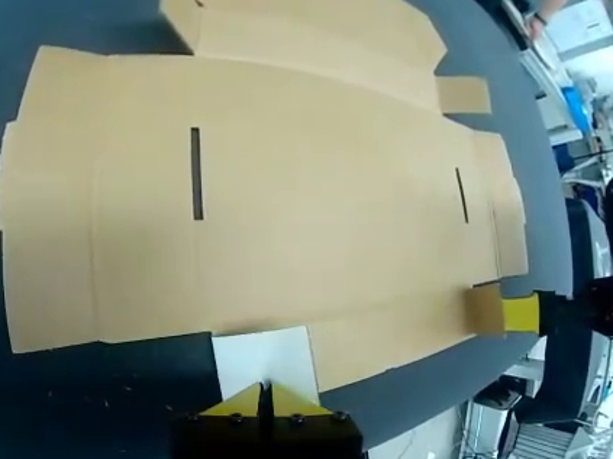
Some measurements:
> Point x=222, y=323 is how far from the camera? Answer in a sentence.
The depth at point x=222, y=323 is 12.0cm.
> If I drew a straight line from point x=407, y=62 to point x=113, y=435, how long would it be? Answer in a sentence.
The vector from point x=407, y=62 to point x=113, y=435 has a length of 31.6cm.
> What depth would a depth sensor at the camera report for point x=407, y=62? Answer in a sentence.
The camera sees point x=407, y=62 at a depth of 22.4cm.
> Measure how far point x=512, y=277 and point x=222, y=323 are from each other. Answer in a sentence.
Measured in 3D, the distance from point x=512, y=277 to point x=222, y=323 is 27.7cm.
